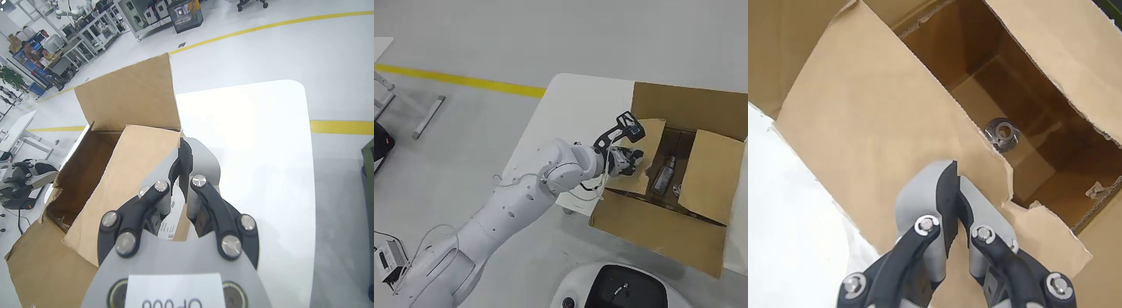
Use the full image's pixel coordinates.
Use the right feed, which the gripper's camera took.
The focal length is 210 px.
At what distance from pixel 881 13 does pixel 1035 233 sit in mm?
206

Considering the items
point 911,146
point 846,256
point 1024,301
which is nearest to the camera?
point 1024,301

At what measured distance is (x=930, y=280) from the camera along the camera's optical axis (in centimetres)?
8.8

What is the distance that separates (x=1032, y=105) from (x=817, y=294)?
1.474 feet

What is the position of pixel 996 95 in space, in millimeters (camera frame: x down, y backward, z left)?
(-97, -351, -103)

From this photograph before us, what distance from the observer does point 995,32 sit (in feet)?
1.012

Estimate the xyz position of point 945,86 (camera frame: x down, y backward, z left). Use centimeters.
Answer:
(-10.5, -34.3, -1.7)

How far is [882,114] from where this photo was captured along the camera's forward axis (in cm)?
16.6

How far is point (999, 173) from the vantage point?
137 mm

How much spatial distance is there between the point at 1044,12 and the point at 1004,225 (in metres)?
0.198

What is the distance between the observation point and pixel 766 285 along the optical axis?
0.303 m

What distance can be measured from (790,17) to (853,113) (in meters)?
0.075

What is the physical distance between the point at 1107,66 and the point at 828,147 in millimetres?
248

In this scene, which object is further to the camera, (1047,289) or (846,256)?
(846,256)

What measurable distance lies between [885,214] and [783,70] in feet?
0.439

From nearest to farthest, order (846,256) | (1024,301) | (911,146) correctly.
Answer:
(1024,301) < (911,146) < (846,256)

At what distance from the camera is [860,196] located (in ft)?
0.539

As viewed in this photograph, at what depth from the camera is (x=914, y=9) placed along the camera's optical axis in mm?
197

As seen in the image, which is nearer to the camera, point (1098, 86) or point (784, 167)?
point (1098, 86)

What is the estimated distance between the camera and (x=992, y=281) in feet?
0.252

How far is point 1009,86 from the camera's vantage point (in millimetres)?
354

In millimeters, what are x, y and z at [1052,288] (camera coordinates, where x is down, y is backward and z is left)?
(47, -63, -41)
